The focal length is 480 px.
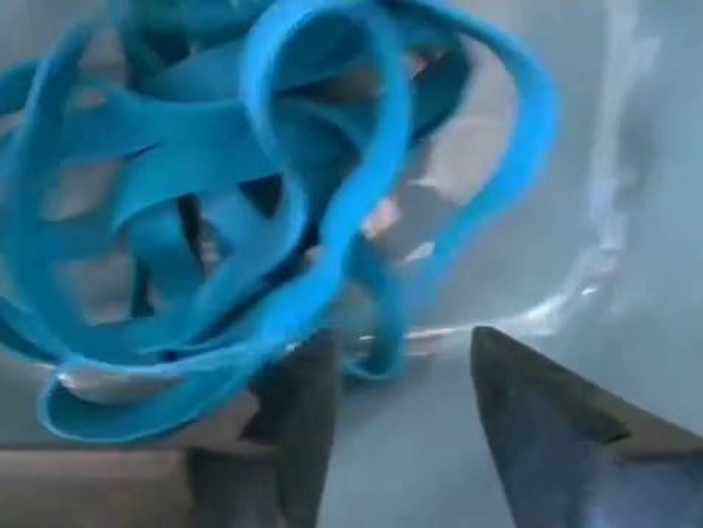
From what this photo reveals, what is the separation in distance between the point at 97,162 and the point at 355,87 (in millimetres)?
80

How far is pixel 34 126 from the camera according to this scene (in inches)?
5.03

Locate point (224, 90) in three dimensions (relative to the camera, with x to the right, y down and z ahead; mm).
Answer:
(-34, -47, 130)

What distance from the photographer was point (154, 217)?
0.489 ft

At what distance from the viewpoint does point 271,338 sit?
5.71 inches

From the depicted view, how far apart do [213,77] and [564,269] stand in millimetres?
144

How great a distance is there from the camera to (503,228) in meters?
0.179

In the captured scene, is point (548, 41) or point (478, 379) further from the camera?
point (548, 41)

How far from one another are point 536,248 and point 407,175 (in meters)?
0.063

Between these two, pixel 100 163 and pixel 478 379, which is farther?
pixel 100 163

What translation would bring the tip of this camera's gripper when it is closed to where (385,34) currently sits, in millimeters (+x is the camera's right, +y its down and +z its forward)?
(-5, -76, 7)

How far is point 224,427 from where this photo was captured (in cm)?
6.2

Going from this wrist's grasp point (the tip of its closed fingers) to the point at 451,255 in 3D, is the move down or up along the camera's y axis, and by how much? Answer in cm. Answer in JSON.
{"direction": "up", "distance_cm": 2.3}

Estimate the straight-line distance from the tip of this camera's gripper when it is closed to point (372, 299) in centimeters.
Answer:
6.6

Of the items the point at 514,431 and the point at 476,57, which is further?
the point at 476,57

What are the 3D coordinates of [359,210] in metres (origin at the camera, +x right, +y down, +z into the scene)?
(0.002, -0.014, 0.129)

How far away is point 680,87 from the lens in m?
0.142

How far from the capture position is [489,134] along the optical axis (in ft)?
0.534

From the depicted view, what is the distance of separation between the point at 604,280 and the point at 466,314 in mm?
54

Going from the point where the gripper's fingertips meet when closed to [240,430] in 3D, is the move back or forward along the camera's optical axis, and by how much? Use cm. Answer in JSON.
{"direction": "back", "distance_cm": 4.8}

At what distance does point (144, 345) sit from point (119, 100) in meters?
0.074

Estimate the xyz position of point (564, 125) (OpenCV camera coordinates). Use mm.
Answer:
(74, -48, 163)

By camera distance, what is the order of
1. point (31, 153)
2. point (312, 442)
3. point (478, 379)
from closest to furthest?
point (312, 442), point (478, 379), point (31, 153)

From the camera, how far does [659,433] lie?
59 mm

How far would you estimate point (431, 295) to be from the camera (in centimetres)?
18.8

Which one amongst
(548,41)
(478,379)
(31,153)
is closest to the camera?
(478,379)
